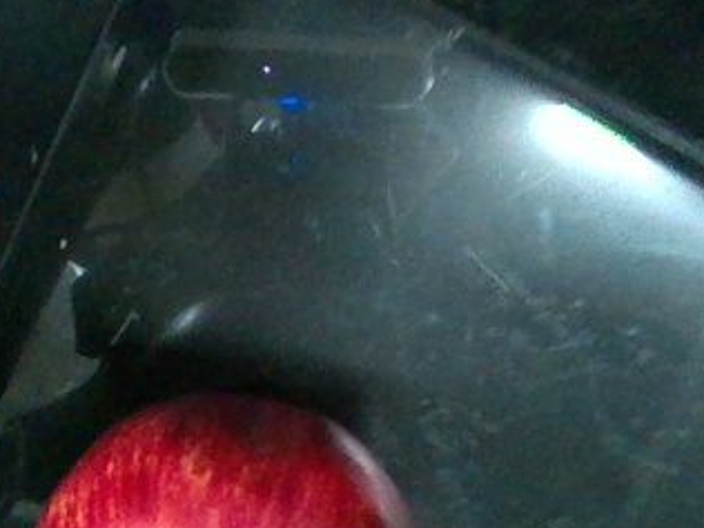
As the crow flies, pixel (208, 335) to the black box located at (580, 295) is 0.08 metres.
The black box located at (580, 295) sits 0.19 metres from the camera.
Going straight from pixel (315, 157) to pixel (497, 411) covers 0.07 metres.
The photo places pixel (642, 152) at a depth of 0.18 metres.
